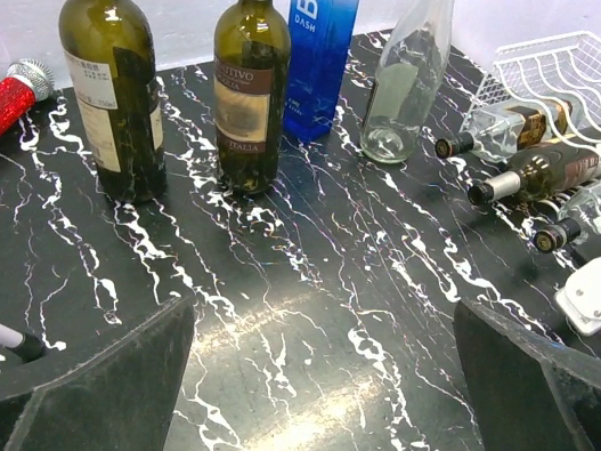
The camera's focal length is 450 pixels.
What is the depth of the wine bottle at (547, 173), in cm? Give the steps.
True size ≈ 6.5 cm
Edge pixels: (536, 145), (555, 191)
Size in pixels = sqrt((555 - 536)^2 + (191 - 145)^2) = 50 px
Distance = focal length * true size / size in pixels = 450 * 6.5 / 50 = 58.5 cm
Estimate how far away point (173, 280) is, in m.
0.460
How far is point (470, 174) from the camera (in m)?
0.652
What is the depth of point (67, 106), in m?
0.587
